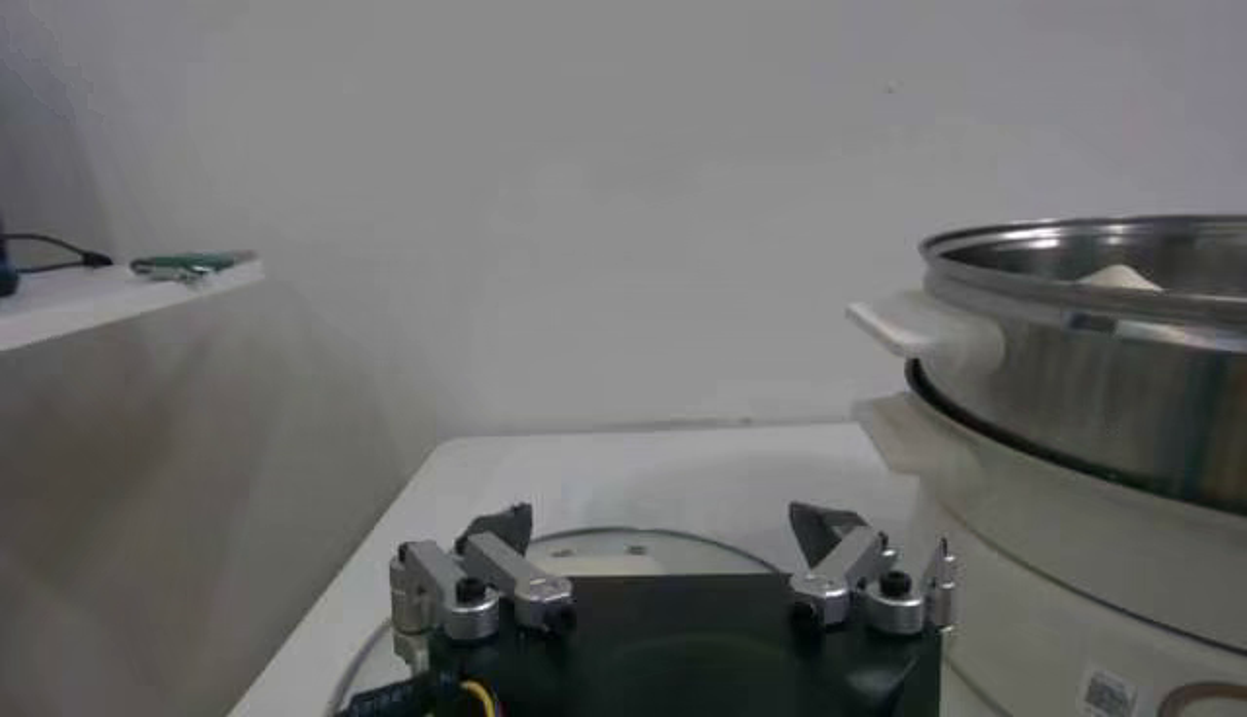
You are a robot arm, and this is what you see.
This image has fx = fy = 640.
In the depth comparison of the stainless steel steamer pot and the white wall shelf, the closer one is the stainless steel steamer pot.
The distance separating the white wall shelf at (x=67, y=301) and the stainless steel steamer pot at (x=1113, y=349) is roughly 562 millimetres.
